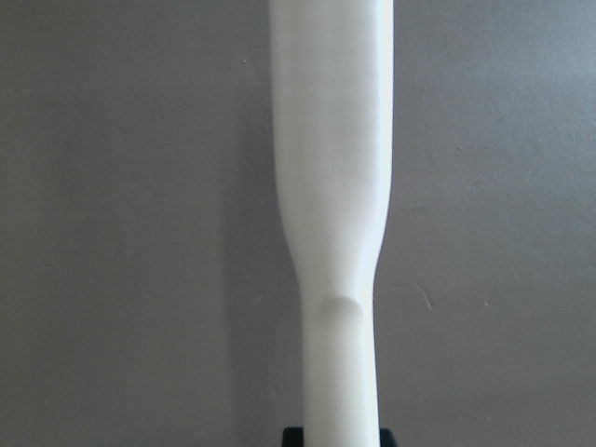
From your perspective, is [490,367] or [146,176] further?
[490,367]

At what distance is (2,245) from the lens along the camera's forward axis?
27.5cm

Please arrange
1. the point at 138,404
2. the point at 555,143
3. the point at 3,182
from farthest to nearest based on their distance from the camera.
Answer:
the point at 555,143, the point at 138,404, the point at 3,182

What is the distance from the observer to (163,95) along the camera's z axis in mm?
279

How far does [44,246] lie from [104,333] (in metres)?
0.07

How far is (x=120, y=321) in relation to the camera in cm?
28.9

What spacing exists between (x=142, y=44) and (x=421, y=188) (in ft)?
0.69

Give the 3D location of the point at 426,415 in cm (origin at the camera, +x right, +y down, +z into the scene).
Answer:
(9.6, 14.6, 32.3)

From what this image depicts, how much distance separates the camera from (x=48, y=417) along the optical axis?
0.29 metres

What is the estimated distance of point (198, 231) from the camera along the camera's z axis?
0.29 metres

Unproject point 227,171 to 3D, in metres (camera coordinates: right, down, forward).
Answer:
(-0.048, -0.034, 0.289)

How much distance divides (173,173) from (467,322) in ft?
0.78

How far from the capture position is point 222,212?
0.955 ft

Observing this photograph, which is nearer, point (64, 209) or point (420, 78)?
point (64, 209)

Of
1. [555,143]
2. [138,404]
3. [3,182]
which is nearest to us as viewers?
[3,182]

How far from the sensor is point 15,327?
28.1 centimetres

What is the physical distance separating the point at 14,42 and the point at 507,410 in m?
0.43

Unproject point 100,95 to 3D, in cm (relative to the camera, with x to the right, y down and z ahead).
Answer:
(-12.7, -8.1, 27.5)

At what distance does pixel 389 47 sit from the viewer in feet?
0.43

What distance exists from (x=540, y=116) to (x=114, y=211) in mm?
307

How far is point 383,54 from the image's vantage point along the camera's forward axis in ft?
0.41

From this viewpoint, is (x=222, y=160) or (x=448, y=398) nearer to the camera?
(x=222, y=160)

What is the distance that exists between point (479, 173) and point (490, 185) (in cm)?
1.3
